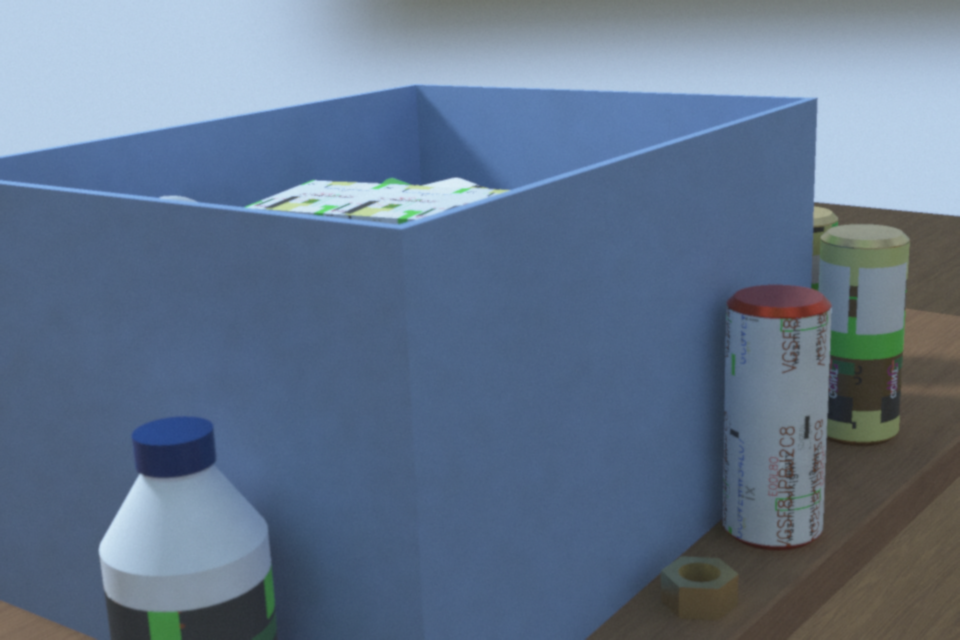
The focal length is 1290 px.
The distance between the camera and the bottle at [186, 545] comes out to 0.468 metres.
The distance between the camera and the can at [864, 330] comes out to 0.792 metres.
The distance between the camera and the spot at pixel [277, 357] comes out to 0.500 metres.
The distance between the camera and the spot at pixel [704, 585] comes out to 0.614 metres.
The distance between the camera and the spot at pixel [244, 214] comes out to 0.490 metres.
